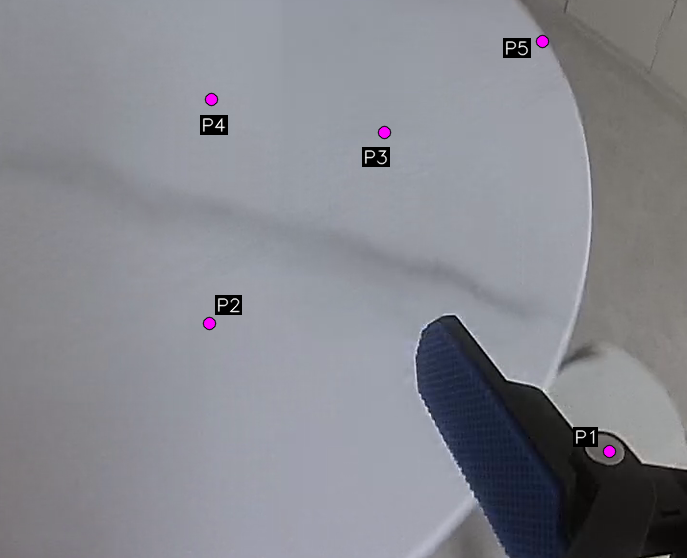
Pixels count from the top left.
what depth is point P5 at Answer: Seen from the camera, point P5 lies at a depth of 59.2 centimeters.
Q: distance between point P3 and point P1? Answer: The distance of point P3 from point P1 is about 42.9 centimeters.
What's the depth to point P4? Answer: Point P4 sits 49.6 centimeters from the camera.
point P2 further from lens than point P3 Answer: No.
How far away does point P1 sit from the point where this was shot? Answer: The distance from the camera to point P1 is 8.9 centimeters.
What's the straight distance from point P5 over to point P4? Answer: The straight-line distance between point P5 and point P4 is 36.8 centimeters.
